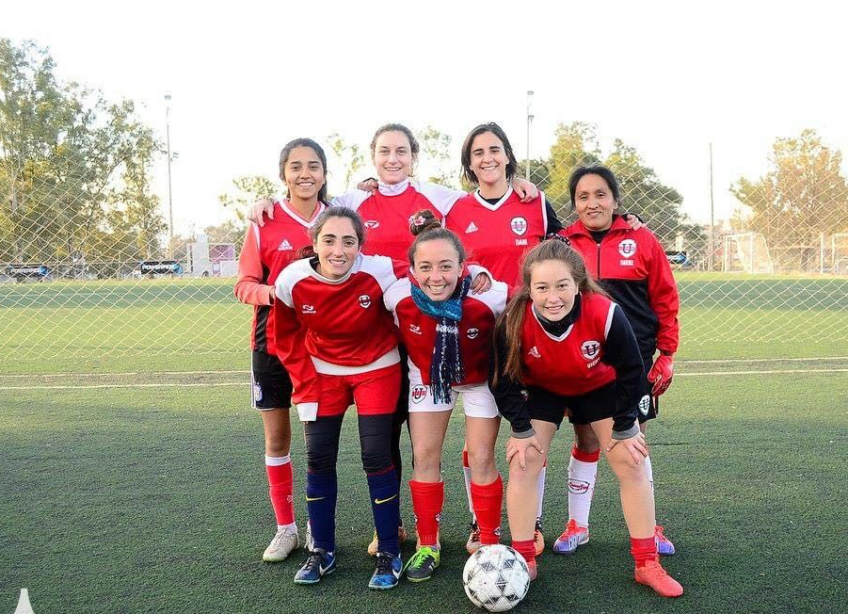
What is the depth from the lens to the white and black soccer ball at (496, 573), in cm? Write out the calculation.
Opposite edges: (462, 577), (530, 577)
True size across the view ≈ 22.7 cm
Size in the image = 530 − 462 = 68 px
Focal length ≈ 750 px
Distance from the camera = focal length × true size ÷ size in the image = 750 × 22.7 ÷ 68 = 250.4 cm
